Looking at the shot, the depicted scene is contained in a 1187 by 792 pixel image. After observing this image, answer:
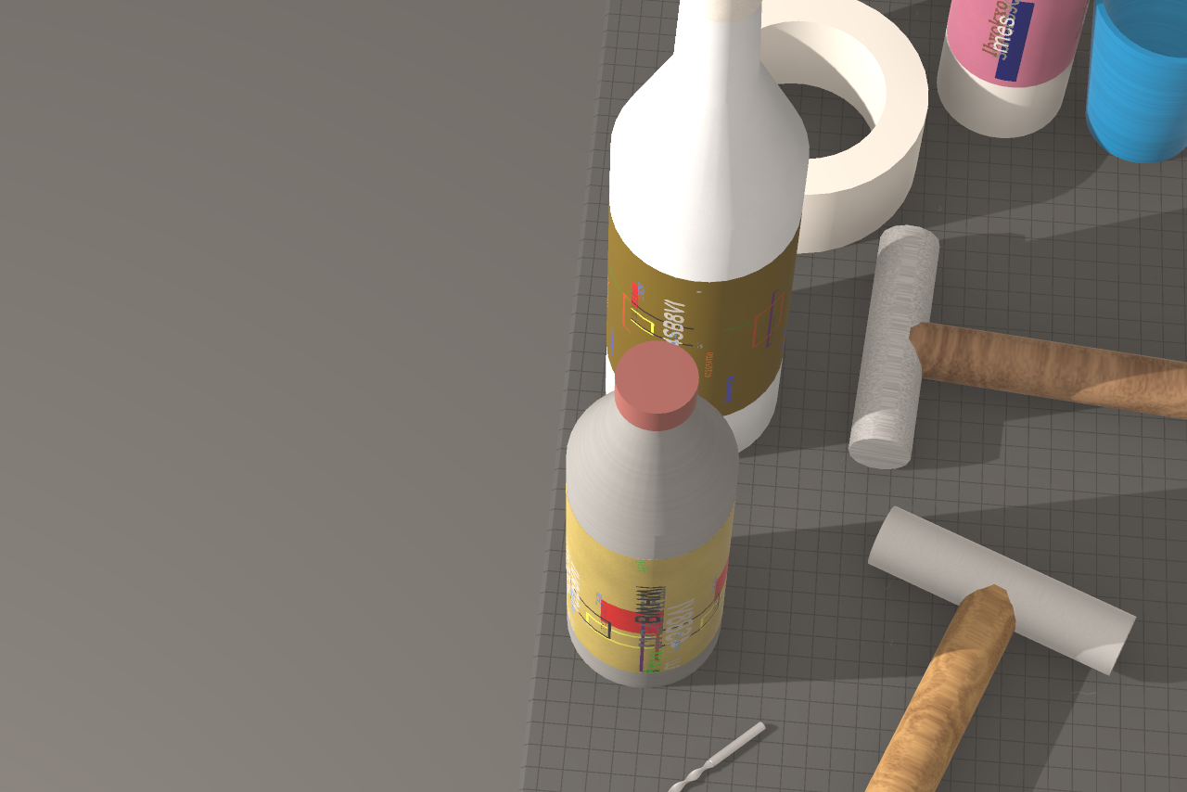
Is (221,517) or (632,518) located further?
(221,517)

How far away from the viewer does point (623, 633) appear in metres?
1.084

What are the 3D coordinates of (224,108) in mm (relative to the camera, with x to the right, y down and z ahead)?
(-302, -236, 2221)

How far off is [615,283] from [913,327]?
0.525 ft

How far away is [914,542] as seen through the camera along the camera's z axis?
1.132m

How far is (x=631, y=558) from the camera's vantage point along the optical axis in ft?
3.356

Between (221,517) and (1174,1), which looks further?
(221,517)

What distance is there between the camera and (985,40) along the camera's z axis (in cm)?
120.8

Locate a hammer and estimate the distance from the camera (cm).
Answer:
[976, 359], 117.9 cm

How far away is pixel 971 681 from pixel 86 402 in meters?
1.127

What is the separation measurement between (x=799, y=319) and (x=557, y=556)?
0.525ft

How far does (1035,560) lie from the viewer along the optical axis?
1.157m

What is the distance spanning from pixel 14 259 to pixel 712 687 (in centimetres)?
116.3

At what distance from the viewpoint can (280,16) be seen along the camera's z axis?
89.28 inches

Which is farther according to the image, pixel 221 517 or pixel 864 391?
pixel 221 517

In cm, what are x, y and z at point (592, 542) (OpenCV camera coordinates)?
(-0.1, 5.5, 102.9)

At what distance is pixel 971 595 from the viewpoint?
1.125 m

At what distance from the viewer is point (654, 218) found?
1022 millimetres
